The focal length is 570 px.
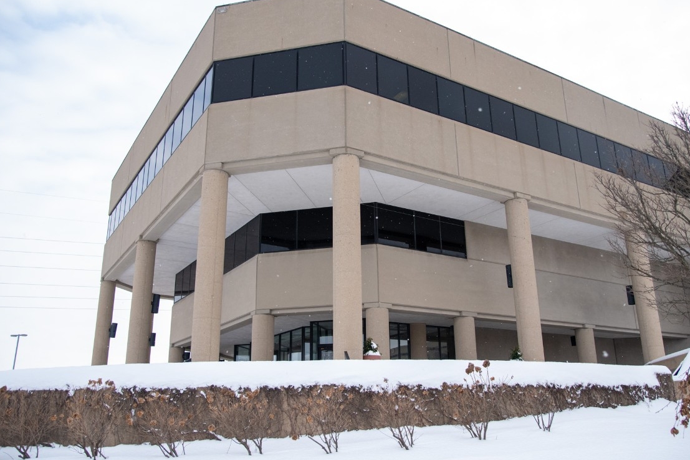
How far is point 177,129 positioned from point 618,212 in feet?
54.4

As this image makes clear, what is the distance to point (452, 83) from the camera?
21552 mm

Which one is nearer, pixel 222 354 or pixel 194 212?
pixel 194 212

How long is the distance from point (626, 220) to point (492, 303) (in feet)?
29.4

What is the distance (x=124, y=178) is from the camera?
101 feet

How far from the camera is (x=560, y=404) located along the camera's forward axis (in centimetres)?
1274

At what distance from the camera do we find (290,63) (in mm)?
19442

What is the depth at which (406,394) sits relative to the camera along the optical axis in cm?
1060

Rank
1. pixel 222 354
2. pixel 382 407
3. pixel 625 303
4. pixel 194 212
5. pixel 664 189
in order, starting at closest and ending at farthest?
1. pixel 382 407
2. pixel 664 189
3. pixel 194 212
4. pixel 625 303
5. pixel 222 354

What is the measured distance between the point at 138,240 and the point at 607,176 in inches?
813

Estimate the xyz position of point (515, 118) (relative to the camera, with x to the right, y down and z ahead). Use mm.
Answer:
(6969, -4586, 22989)

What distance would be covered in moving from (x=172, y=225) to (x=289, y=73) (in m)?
8.92

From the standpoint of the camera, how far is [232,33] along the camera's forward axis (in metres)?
20.3

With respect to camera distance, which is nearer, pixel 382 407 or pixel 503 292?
pixel 382 407

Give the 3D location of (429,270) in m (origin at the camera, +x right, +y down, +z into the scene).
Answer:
(3.40, 1.64, 22.66)

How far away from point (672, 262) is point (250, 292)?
49.6ft

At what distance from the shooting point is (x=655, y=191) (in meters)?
22.8

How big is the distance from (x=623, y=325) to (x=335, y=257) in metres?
18.7

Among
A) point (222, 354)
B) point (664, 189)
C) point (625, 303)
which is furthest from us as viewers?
point (222, 354)

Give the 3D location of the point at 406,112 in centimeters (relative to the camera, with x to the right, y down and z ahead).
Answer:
(212, -409, 1959)

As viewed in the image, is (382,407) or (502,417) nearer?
(382,407)

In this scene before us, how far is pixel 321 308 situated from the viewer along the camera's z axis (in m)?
21.6

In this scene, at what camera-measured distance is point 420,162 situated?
1948 cm
